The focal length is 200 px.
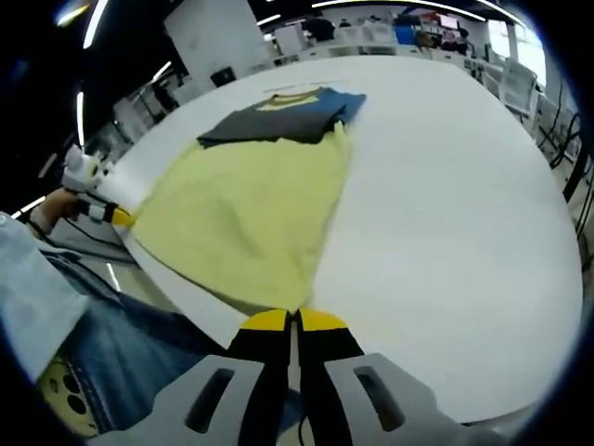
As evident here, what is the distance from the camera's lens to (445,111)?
214mm

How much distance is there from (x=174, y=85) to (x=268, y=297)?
5.73 m

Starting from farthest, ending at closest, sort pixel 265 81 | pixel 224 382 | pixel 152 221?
pixel 265 81 > pixel 152 221 > pixel 224 382

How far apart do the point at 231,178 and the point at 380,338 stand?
0.753 ft

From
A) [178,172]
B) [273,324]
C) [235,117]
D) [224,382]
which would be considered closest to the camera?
[224,382]

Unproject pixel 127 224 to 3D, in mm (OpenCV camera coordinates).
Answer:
(-306, 1, 268)

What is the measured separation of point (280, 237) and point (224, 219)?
0.07 metres

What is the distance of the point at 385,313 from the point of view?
104 millimetres

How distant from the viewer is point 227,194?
0.705 ft

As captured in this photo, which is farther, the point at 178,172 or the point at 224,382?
the point at 178,172

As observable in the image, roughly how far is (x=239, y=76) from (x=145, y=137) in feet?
6.11

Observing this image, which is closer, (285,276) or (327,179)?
(285,276)

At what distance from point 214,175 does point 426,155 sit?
27.3 centimetres

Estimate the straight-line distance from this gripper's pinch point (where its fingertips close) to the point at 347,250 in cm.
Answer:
4.7

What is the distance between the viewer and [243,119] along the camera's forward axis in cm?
37.6

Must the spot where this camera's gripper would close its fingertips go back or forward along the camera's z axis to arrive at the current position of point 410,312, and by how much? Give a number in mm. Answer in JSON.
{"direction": "back", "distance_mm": 29}

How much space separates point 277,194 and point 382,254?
114 millimetres

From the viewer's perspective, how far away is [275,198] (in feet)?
0.62

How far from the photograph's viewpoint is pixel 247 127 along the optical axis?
1.095ft

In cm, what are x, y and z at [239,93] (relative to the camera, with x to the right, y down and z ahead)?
(-22.1, -53.6, 66.1)

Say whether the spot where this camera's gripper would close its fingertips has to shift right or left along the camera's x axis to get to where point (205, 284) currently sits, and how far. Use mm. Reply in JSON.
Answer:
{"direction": "left", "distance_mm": 88}

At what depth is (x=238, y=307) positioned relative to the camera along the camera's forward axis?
13.6 cm

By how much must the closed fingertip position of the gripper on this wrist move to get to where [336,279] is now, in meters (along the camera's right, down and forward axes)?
(0.018, -0.018, 0.001)

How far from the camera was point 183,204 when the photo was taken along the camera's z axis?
244 mm

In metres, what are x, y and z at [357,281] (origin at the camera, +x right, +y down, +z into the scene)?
(0.043, 0.038, 0.123)

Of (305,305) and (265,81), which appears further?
(265,81)

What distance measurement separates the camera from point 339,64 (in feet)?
1.93
